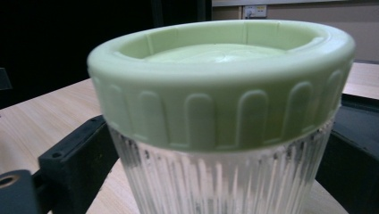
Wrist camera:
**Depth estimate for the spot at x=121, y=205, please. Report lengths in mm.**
Approx. 166 mm

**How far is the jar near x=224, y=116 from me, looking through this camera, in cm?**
Approx. 3.5 cm

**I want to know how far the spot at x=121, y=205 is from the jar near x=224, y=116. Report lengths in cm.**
Approx. 16.8 cm

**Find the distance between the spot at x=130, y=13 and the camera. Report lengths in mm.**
Approx. 967 mm

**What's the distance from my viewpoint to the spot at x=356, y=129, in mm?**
Approx. 205 mm

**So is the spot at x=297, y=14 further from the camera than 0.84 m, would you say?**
Yes

